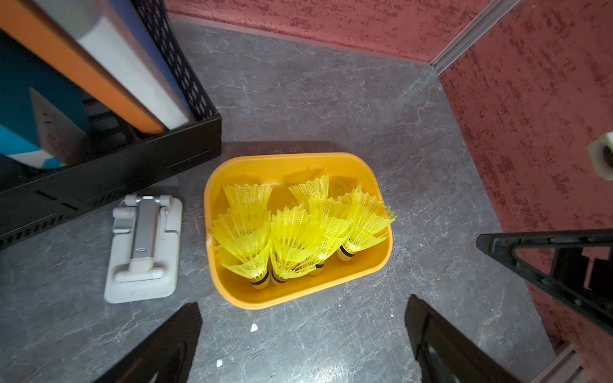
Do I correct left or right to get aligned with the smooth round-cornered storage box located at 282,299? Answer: Left
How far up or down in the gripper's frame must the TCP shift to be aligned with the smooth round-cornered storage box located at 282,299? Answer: Down 4.6 inches
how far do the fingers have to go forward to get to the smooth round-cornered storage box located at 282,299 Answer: 3.8 inches
